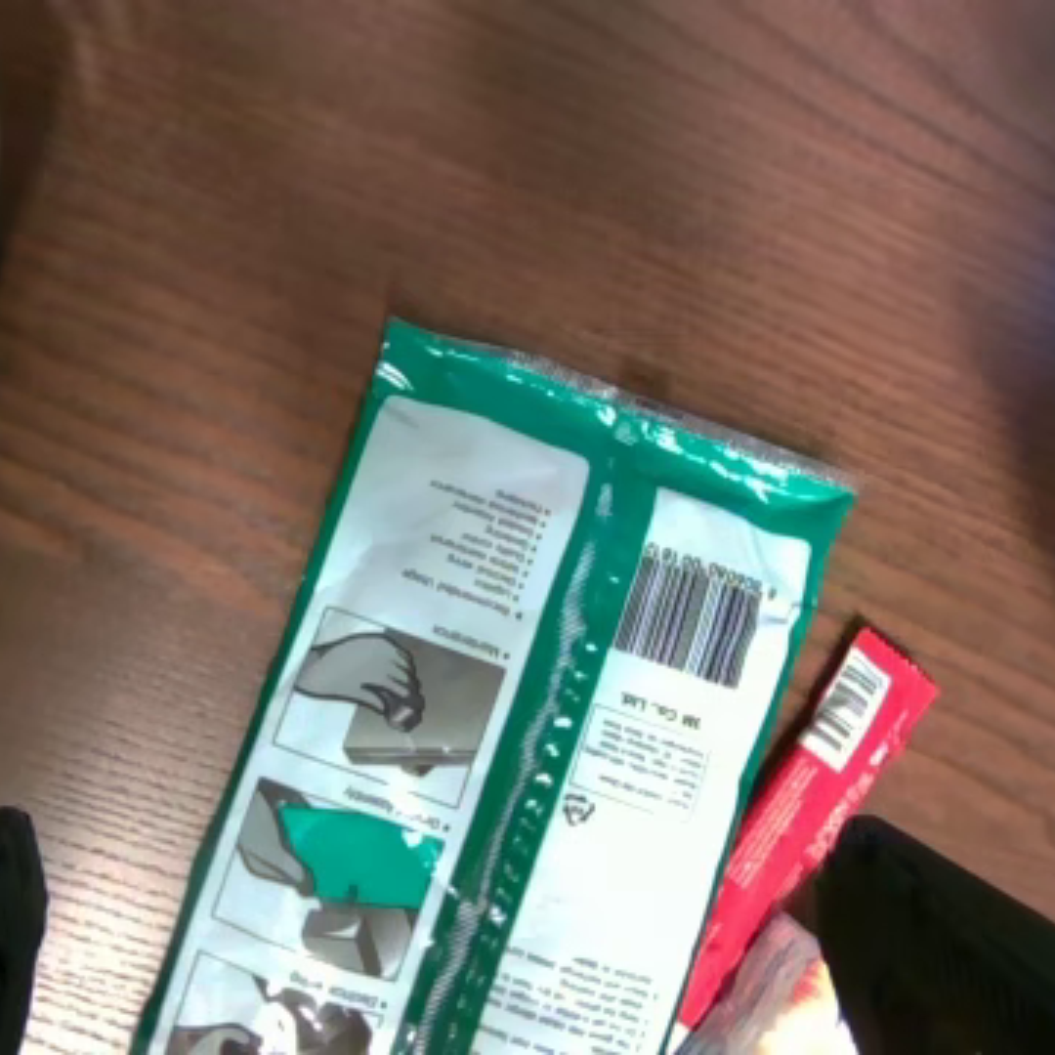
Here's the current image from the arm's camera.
[INFO] the green packet camera range (inches): 10
[INFO] viewer distance to the barcode at (x=690, y=619) (inches): 10
